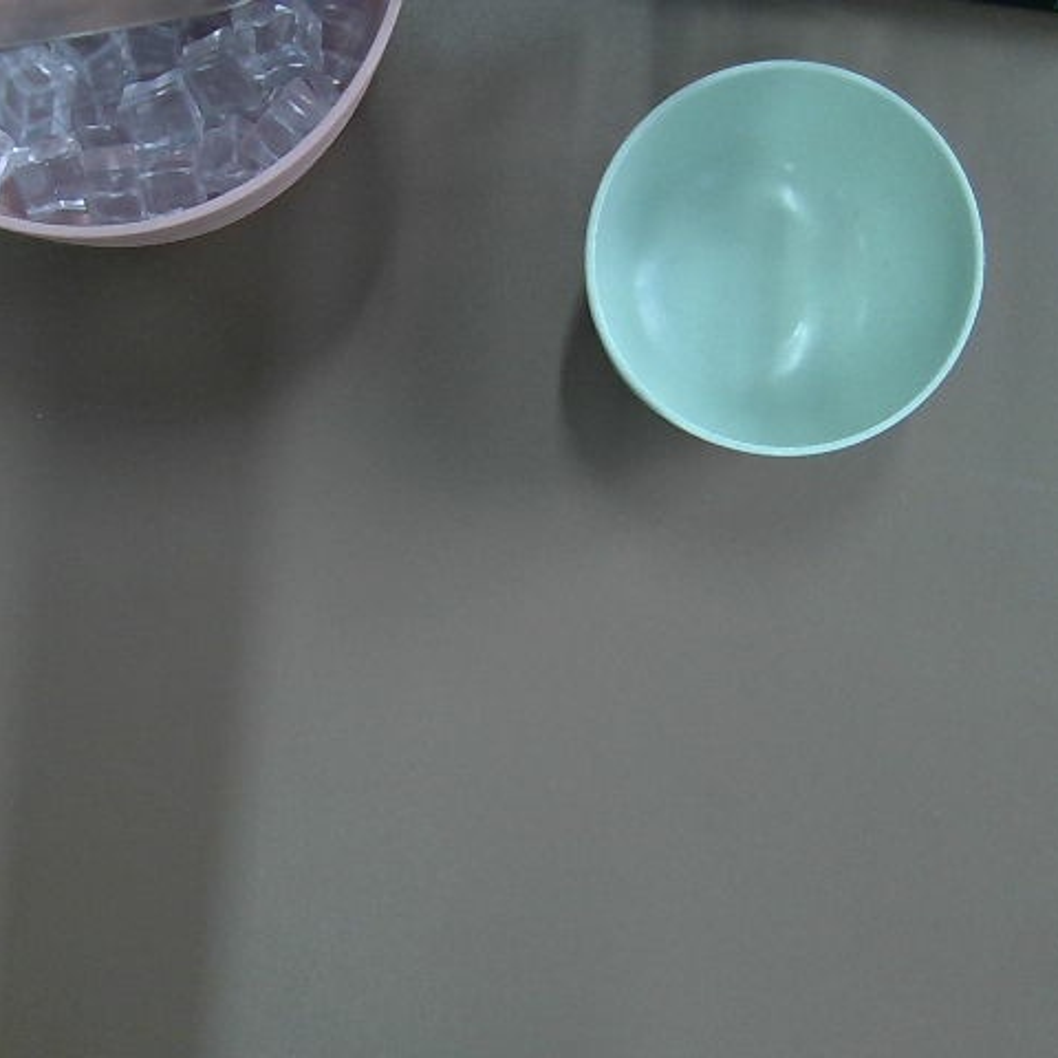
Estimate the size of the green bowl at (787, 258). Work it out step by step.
Actual size ~ 13.4 cm
Opposite edges: (587, 258), (981, 258)
Size in pixels = 981 - 587 = 394 px
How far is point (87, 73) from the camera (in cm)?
34.9
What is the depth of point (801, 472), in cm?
40.6
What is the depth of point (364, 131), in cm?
40.7
